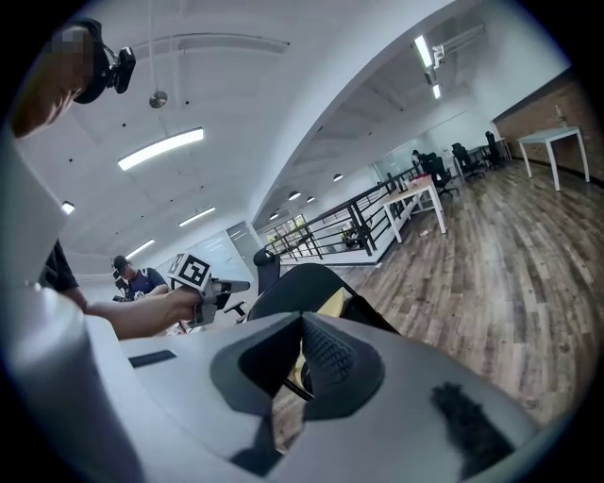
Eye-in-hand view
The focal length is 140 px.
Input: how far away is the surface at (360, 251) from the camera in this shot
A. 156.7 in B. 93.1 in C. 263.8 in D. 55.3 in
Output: B. 93.1 in
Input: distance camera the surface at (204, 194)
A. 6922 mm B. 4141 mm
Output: B. 4141 mm
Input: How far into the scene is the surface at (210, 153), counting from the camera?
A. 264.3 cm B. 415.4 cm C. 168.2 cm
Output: A. 264.3 cm
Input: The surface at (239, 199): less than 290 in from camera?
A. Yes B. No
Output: A. Yes
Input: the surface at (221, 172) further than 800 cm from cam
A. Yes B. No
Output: B. No
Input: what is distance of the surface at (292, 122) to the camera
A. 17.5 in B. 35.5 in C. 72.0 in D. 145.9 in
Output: C. 72.0 in
